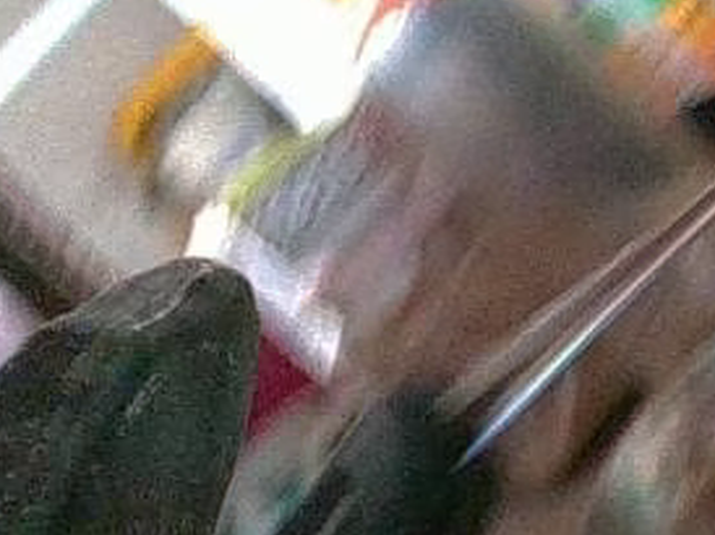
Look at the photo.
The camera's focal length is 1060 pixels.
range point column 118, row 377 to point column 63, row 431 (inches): 0.3
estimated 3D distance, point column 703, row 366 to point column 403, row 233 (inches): 5.7
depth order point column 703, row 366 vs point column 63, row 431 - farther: point column 703, row 366
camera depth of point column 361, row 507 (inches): 6.7
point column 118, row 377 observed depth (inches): 3.0
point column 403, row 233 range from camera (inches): 18.3
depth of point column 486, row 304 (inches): 18.1
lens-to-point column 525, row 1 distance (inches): 16.5
